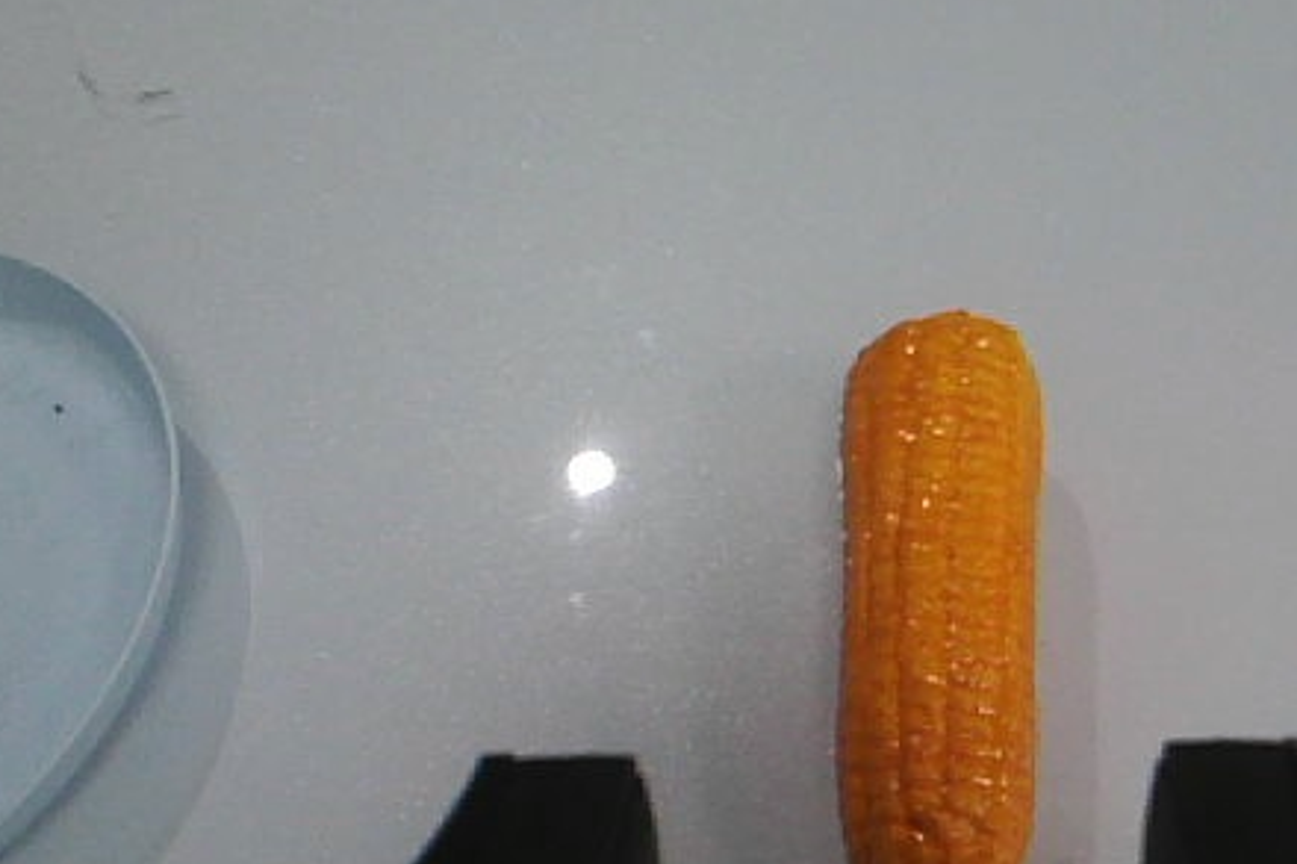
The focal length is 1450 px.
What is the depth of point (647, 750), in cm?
31.2
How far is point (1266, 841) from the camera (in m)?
0.10
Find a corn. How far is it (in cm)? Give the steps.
Position in the image: (938, 738)
Endpoints: (843, 641), (1032, 644)
Size in the image = sqrt((1032 - 843)^2 + (644 - 641)^2) = 189 px
Physical size ≈ 3.7 cm
Distance = focal length * physical size / size in the image = 1450 * 3.7 / 189 = 28.4 cm
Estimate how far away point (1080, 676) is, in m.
0.32
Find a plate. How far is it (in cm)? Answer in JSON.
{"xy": [54, 429], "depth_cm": 35.9}
